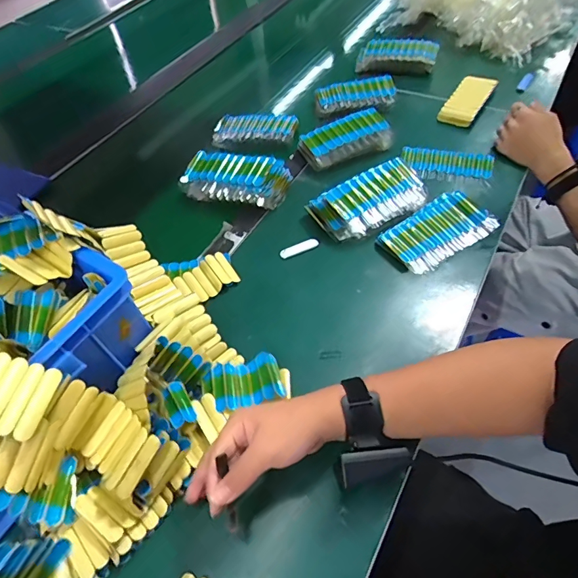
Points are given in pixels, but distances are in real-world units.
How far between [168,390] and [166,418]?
0.04 metres

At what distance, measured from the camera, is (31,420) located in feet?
1.20

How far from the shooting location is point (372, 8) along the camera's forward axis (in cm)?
212.9

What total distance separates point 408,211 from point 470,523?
44.5 centimetres

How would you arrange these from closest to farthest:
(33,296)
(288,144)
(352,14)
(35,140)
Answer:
(33,296), (288,144), (35,140), (352,14)

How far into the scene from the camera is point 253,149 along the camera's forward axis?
828 millimetres

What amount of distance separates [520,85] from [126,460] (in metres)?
1.00

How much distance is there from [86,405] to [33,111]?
71.58 inches

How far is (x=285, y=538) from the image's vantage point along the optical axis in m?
0.41

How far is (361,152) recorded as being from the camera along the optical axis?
72.5 cm

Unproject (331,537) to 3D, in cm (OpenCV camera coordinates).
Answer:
(4.2, 24.4, 40.6)

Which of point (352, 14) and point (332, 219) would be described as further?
point (352, 14)

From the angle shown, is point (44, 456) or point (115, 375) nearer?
point (44, 456)

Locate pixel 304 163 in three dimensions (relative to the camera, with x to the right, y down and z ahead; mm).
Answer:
(28, -233, 762)

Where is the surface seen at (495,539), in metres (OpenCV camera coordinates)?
(0.263, 0.319, 0.526)

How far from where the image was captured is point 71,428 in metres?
0.41

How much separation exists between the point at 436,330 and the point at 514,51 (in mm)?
728

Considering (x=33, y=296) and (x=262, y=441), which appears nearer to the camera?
(x=262, y=441)

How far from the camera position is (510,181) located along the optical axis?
0.71m

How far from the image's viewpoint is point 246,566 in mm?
395

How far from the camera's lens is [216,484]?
37.0cm

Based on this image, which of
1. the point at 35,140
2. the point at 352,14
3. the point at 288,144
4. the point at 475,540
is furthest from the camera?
the point at 352,14

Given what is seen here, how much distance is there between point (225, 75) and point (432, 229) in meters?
1.80
